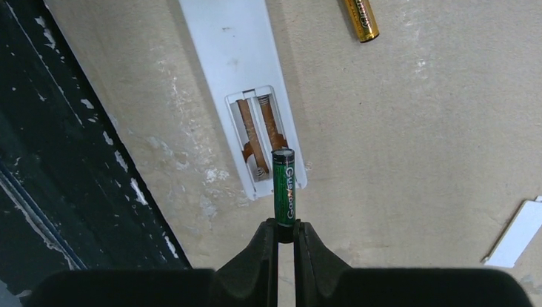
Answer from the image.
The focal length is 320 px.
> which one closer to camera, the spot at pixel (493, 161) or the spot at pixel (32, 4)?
The spot at pixel (32, 4) is nearer.
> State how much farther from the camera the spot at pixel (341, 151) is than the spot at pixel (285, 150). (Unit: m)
By about 0.053 m.
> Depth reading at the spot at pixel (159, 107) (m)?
Somewhere near 0.177 m.
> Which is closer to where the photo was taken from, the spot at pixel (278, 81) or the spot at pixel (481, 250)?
The spot at pixel (278, 81) is nearer the lens.
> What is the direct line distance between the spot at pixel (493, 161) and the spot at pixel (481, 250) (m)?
I get 0.079 m.
